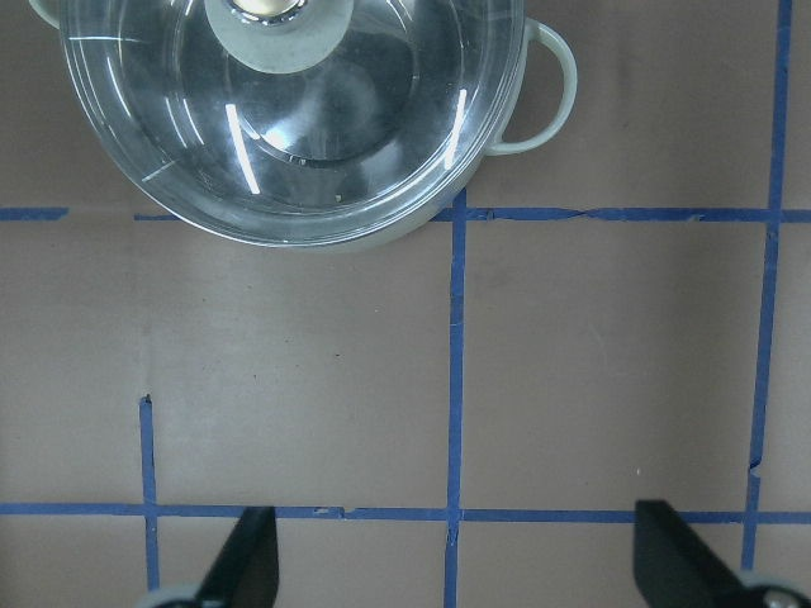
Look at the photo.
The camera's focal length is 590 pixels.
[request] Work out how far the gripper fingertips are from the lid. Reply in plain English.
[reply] Around 13.1 in, I'd say.
